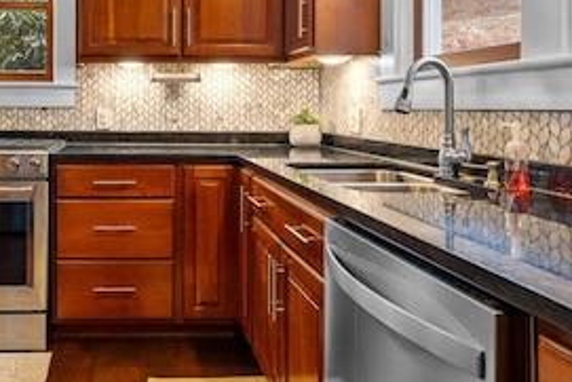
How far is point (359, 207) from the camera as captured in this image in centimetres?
151

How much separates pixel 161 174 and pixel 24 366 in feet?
3.42

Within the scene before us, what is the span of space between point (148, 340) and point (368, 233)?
1845 mm

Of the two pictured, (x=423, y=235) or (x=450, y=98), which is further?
(x=450, y=98)

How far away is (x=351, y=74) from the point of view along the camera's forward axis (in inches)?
128

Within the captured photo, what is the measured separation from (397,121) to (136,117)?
1457mm

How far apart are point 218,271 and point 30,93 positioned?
4.79 ft

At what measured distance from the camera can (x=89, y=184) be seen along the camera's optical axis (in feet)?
9.29

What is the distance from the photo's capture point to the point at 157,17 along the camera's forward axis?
3.06 m

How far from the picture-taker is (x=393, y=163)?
2.70 meters

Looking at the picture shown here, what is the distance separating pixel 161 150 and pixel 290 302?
1.24 meters

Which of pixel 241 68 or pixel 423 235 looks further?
pixel 241 68

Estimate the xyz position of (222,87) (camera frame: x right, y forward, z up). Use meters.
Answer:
(-0.36, 3.52, 0.59)

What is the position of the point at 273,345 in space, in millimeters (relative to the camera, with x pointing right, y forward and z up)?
(-68, 2335, -528)

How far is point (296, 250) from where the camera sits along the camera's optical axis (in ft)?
6.58

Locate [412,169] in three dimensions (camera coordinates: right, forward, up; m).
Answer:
(0.45, 2.51, 0.09)

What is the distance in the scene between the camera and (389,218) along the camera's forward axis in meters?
1.38

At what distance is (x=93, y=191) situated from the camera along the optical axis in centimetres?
284

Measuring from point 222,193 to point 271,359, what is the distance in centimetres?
86

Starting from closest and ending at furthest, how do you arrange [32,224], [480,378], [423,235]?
1. [480,378]
2. [423,235]
3. [32,224]

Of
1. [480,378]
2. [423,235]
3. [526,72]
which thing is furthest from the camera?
[526,72]

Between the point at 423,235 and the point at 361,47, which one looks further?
the point at 361,47

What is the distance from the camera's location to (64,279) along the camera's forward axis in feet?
9.38
